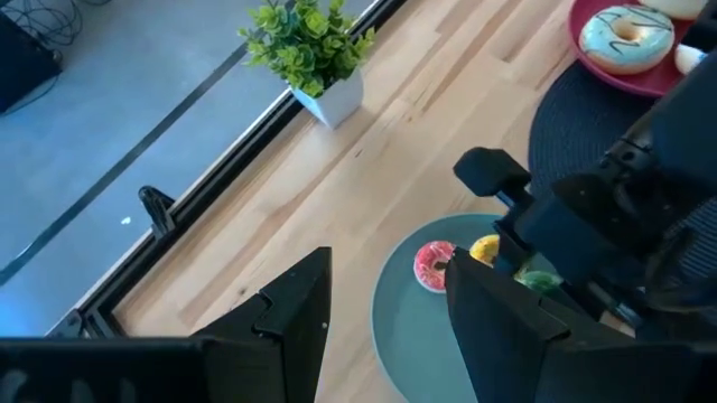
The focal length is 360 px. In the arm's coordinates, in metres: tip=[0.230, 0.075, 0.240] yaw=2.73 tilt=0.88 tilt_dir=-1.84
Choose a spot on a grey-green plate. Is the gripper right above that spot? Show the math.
Grey-green plate: pixel (415, 339)
Where the gripper would land: (422, 361)
Gap right in the image ≈ -0.005 m
Gap up in the image ≈ 0.019 m
Image right, in the arm's axes = (cos(yaw), sin(yaw)) = (cos(2.73), sin(2.73)) = (-0.916, 0.400)
Image up, in the arm's axes = (-sin(yaw), cos(yaw)) = (-0.400, -0.916)
Move = gap right · image right + gap up · image up = -0.005 · (-0.916, 0.400) + 0.019 · (-0.400, -0.916) = (-0.003, -0.019) m
Goal = tip + move = (0.230, 0.075) + (-0.003, -0.019) = (0.227, 0.056) m
Length of the move = √((-0.003)² + (-0.019)²) = 0.019 m
Lined up (within 0.02 m)? 0.019 < 0.02, so yes
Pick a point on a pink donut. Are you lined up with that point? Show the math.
Pink donut: pixel (434, 253)
Where the gripper would land: (422, 361)
Gap right in the image ≈ 0.020 m
Gap up in the image ≈ 0.093 m
Image right, in the arm's axes = (cos(yaw), sin(yaw)) = (cos(2.73), sin(2.73)) = (-0.916, 0.400)
Image up, in the arm's axes = (-sin(yaw), cos(yaw)) = (-0.400, -0.916)
Move = gap right · image right + gap up · image up = 0.020 · (-0.916, 0.400) + 0.093 · (-0.400, -0.916) = (-0.056, -0.077) m
Goal = tip + move = (0.230, 0.075) + (-0.056, -0.077) = (0.174, -0.002) m
Length of the move = √((-0.056)² + (-0.077)²) = 0.095 m
Lined up (within 0.02 m)? 0.095 ≥ 0.02, so no
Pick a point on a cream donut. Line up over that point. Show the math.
Cream donut: pixel (629, 33)
Where the gripper would land: (422, 361)
Gap right in the image ≈ 0.250 m
Gap up in the image ≈ 0.312 m
Image right, in the arm's axes = (cos(yaw), sin(yaw)) = (cos(2.73), sin(2.73)) = (-0.916, 0.400)
Image up, in the arm's axes = (-sin(yaw), cos(yaw)) = (-0.400, -0.916)
Move = gap right · image right + gap up · image up = 0.250 · (-0.916, 0.400) + 0.312 · (-0.400, -0.916) = (-0.354, -0.186) m
Goal = tip + move = (0.230, 0.075) + (-0.354, -0.186) = (-0.124, -0.111) m
Length of the move = √((-0.354)² + (-0.186)²) = 0.400 m
Lined up already (within 0.02 m)? 0.400 ≥ 0.02, so no
